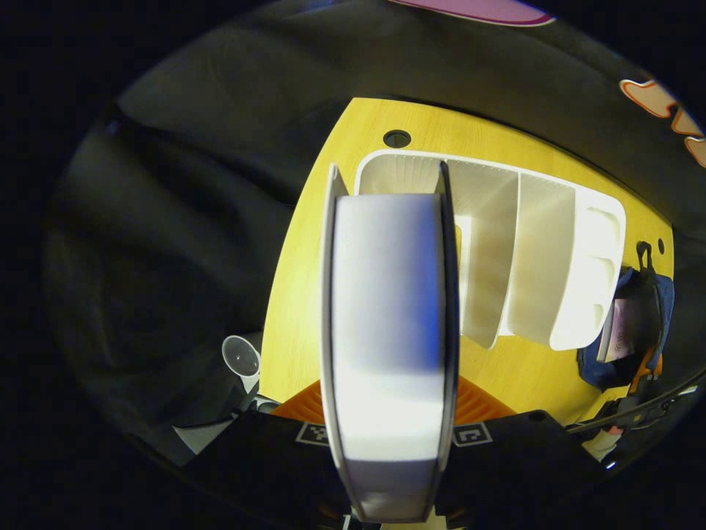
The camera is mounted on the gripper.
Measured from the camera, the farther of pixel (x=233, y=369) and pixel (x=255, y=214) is pixel (x=233, y=369).
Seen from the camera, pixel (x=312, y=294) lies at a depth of 399 mm.
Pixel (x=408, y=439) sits 61 mm from the camera.
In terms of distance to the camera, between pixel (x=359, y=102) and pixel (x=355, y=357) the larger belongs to pixel (x=359, y=102).
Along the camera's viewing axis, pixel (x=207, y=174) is 444 mm out.
